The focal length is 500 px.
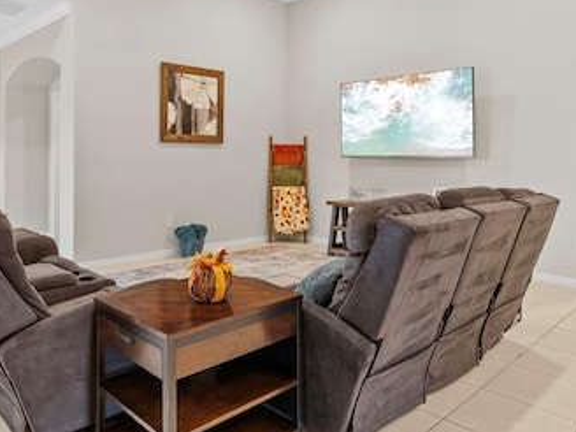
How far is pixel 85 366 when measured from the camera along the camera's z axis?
6.79 ft

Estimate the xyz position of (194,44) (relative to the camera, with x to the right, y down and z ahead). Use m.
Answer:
(-1.13, -2.06, 5.68)

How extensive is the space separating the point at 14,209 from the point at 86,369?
554 centimetres

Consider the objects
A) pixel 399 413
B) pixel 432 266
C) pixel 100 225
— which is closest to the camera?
pixel 432 266

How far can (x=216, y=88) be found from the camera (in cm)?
596

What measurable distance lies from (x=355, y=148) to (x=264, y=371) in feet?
14.1

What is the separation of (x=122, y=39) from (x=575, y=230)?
190 inches

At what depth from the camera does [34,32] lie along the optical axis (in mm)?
5492

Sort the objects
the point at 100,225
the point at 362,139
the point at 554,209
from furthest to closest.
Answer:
the point at 362,139 → the point at 100,225 → the point at 554,209

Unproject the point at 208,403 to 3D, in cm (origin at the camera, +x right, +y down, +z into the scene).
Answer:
(-31, 70, 196)

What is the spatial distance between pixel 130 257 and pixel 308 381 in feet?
11.9

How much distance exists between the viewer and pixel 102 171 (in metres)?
5.01

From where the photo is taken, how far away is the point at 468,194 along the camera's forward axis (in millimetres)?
2591

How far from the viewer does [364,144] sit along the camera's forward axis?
19.9ft

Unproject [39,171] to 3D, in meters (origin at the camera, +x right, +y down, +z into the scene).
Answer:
(-3.62, -0.66, 6.92)

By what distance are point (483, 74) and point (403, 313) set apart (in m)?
3.99

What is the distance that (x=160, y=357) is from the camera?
1.69 m

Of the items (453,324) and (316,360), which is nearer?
(316,360)

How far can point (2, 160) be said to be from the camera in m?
6.57

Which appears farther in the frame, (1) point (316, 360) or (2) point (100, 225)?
(2) point (100, 225)

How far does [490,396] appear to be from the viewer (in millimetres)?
2740

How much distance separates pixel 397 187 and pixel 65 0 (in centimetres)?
416

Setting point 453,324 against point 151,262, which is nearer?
point 453,324
